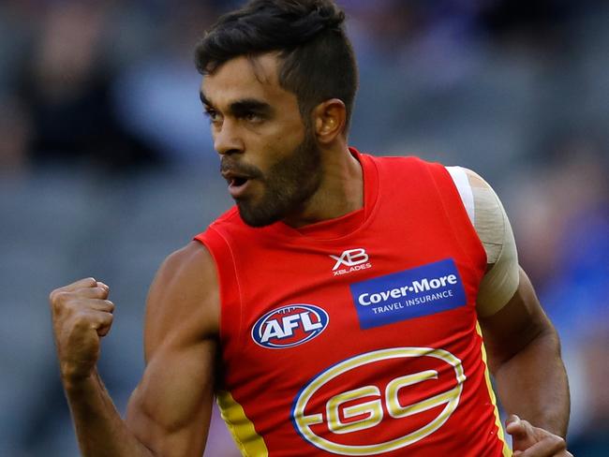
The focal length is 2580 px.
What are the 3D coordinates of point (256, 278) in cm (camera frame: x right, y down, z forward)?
(-15, 15, 784)

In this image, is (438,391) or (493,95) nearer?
(438,391)

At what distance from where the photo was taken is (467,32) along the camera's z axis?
740 inches

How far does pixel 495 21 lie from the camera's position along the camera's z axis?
1870 cm

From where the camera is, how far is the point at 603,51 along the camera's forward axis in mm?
18109

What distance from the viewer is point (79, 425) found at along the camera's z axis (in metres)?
7.15

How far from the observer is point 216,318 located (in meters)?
7.66

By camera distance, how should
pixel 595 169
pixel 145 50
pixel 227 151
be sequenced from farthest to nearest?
1. pixel 145 50
2. pixel 595 169
3. pixel 227 151

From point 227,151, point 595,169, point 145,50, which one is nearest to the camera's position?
point 227,151

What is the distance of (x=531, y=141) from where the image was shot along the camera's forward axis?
17.5 meters

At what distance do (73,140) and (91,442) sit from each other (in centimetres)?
1075

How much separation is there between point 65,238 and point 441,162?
8.92 ft

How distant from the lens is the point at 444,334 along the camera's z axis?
26.3ft

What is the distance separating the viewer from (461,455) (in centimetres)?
794

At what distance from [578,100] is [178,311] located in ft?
34.5

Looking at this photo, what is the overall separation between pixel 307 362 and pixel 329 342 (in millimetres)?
91

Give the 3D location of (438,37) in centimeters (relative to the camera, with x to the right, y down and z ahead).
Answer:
(98, -140, 1886)

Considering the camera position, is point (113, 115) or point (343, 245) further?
point (113, 115)

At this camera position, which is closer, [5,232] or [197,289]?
[197,289]

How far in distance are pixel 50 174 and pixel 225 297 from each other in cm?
1059

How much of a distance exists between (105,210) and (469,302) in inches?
388

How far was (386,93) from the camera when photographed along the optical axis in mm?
18156

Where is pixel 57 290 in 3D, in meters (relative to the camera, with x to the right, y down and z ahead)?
(-0.68, 0.17, 7.09)
